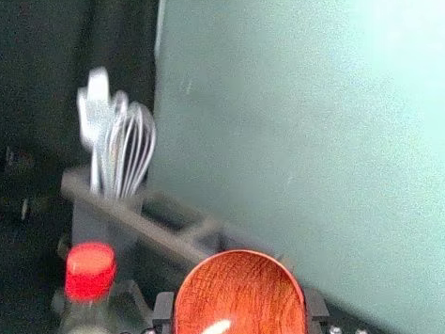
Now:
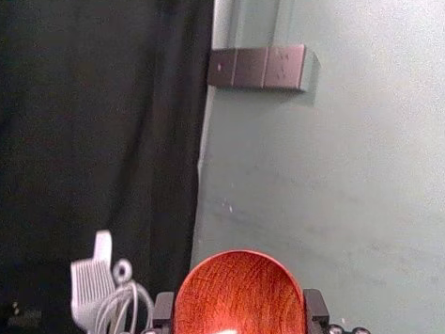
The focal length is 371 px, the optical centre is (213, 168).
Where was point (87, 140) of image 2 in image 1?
[39, 14]
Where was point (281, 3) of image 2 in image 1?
out of view
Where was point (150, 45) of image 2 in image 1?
out of view
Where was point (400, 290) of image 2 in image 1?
[336, 150]
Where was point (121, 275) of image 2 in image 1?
[119, 103]
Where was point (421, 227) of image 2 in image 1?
[357, 95]
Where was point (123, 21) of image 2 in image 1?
out of view
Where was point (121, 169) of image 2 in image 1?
[77, 48]
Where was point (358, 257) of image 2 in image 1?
[303, 125]
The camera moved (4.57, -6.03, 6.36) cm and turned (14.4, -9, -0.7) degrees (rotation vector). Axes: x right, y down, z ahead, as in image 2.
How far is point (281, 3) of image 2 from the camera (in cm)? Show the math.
Same point in image 1: out of view, so can't triangulate
Depth by eye ~ 80.8 cm
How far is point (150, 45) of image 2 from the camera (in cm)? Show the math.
Same point in image 1: out of view, so can't triangulate
Depth by eye ~ 86.6 cm
